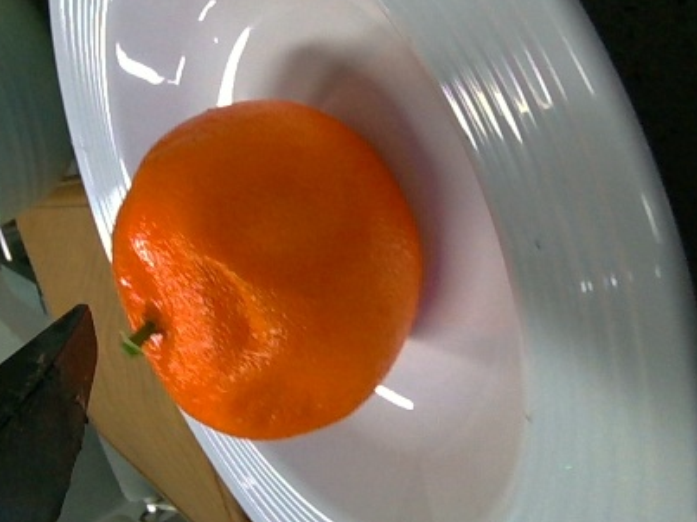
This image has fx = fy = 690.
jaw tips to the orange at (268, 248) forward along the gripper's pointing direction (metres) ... 0.026
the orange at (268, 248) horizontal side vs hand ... left
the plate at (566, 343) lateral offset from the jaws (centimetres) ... right by 2.7
